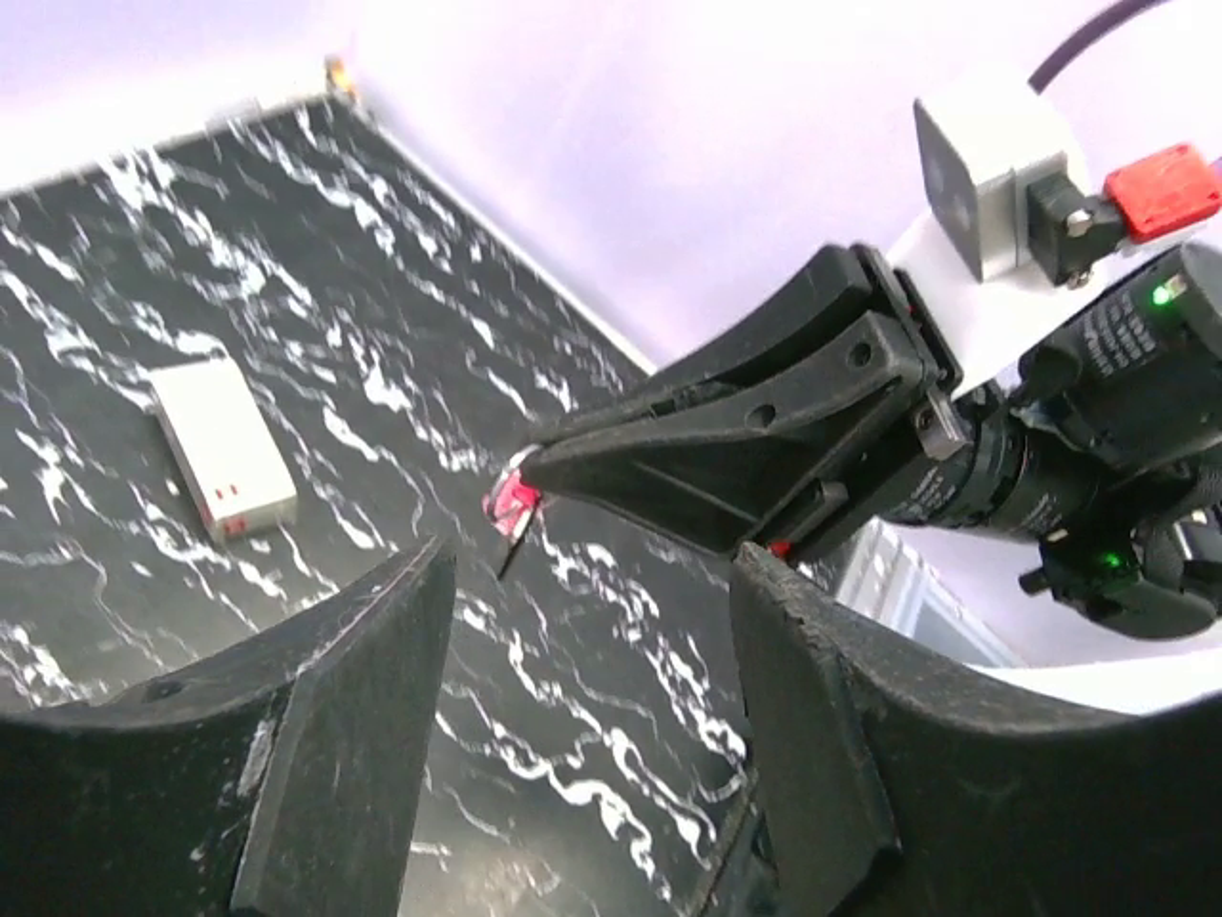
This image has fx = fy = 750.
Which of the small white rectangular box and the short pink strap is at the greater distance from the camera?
The small white rectangular box

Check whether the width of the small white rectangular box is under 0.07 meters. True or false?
True

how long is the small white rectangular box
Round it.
Around 0.12 meters

